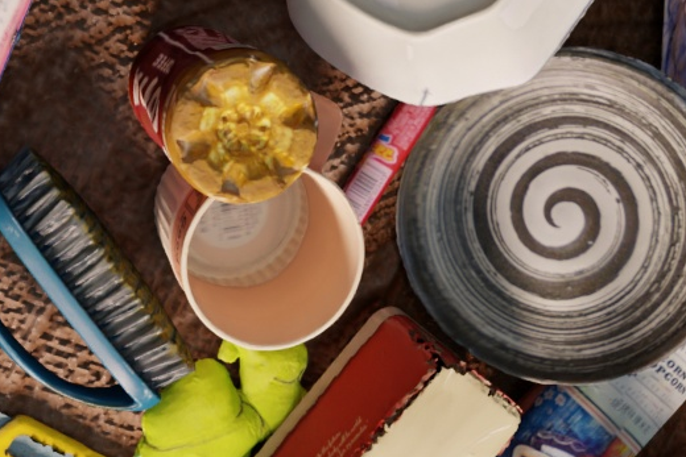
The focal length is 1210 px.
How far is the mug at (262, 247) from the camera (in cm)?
57.4
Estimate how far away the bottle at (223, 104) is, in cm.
52.0
